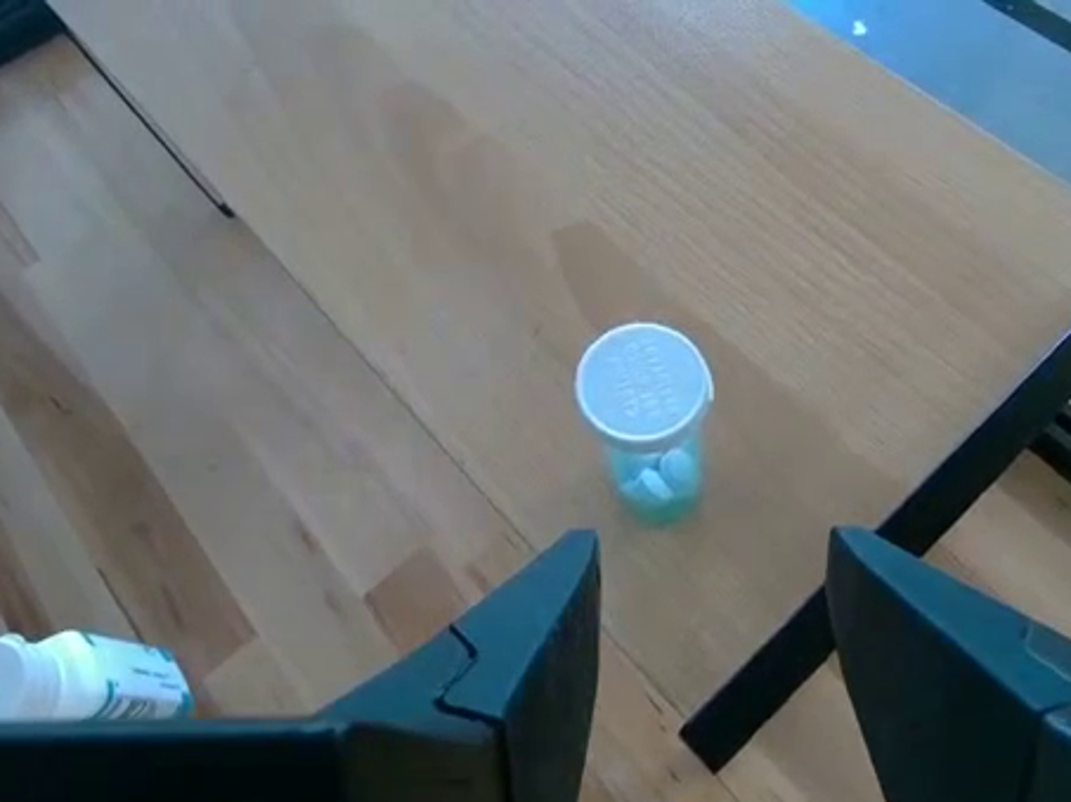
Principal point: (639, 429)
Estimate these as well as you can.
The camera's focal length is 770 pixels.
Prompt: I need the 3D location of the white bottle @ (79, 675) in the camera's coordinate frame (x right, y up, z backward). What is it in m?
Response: -0.211, -0.091, -0.280

